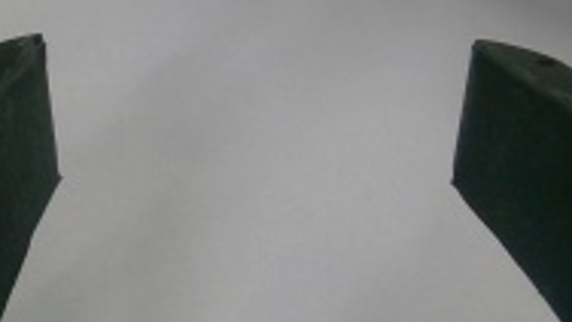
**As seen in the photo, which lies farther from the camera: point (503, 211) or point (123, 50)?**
It would be point (123, 50).

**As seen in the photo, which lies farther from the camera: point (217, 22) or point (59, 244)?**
It would be point (217, 22).

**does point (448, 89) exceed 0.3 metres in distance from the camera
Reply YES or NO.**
NO

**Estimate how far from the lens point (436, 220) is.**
Depth: 0.203 metres.

